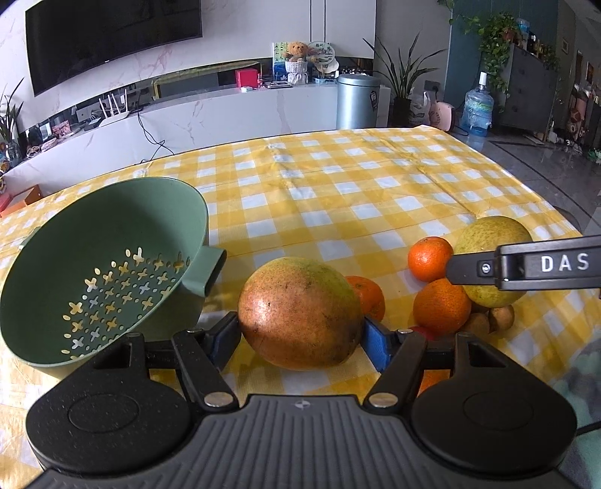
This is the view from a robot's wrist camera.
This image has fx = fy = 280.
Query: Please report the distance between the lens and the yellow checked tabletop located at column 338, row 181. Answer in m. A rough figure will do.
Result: 0.38 m
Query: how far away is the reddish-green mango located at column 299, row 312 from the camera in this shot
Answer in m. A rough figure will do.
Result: 0.12 m
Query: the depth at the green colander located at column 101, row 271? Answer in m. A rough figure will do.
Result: 0.24 m
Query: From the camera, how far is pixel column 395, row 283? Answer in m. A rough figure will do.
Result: 0.24 m
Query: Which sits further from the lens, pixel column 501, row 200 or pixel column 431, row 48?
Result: Pixel column 431, row 48
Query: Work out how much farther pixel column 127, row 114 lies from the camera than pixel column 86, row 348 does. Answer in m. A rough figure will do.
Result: 1.12 m
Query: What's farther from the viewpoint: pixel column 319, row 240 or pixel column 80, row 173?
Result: Pixel column 80, row 173
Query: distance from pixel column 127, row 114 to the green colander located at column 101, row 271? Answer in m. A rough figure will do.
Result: 1.59 m
